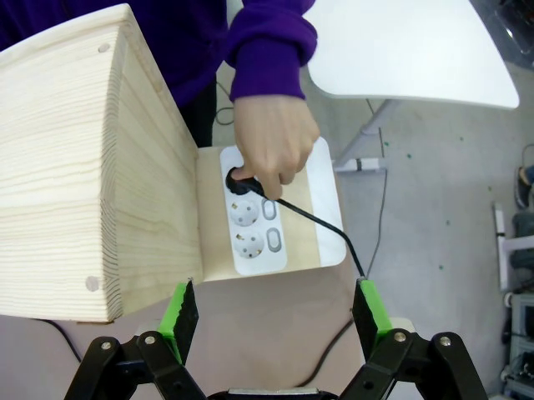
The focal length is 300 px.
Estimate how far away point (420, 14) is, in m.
0.604
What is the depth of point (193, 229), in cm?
37.6
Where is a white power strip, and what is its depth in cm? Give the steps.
Position in the image: (254, 222)
Endpoints: (227, 213), (278, 205)
Apparent span = √((278 − 227)² + (213 − 205)²) = 52 px
True span ≈ 6.8 cm
Distance from the camera = focal length × true span / apparent span = 300 × 6.8 / 52 = 39.2 cm
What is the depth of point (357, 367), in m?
0.446
